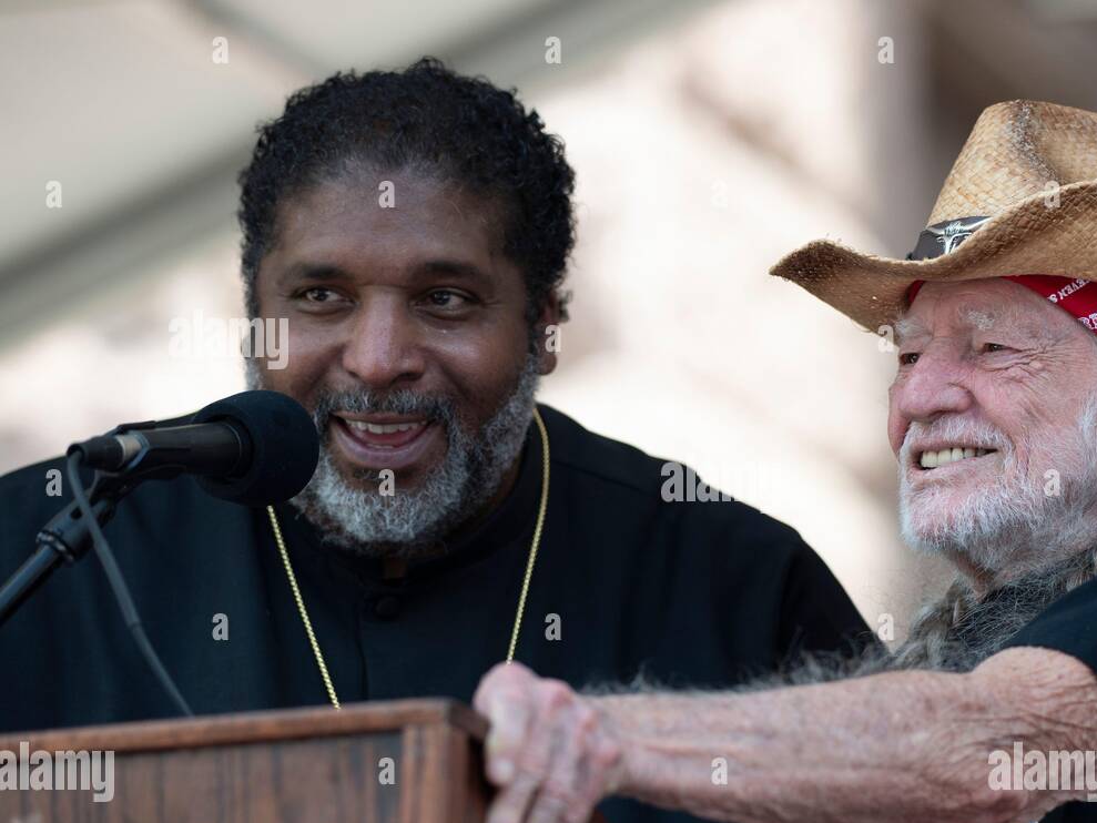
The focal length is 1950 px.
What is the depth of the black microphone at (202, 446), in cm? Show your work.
Edges: (100, 492), (318, 431)
Real size parallel to the image plane ~ 29.0 cm
Size in the image = sqrt((318 - 100)**2 + (492 - 431)**2) = 226 px
Depth = focal length * real size / size in the image = 1950 * 29.0 / 226 = 250.2 cm
